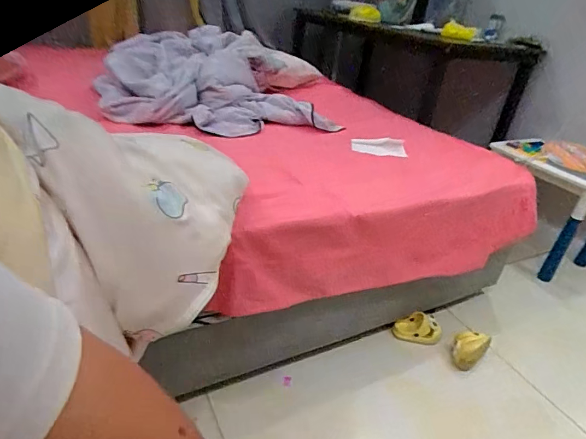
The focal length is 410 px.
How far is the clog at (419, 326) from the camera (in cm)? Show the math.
Opposite edges: (394, 323), (441, 333)
Physical size ≈ 14.1 cm
Apparent size = sqrt((441 - 394)^2 + (333 - 323)^2) = 48 px
Depth = focal length * physical size / apparent size = 410 * 14.1 / 48 = 120.4 cm
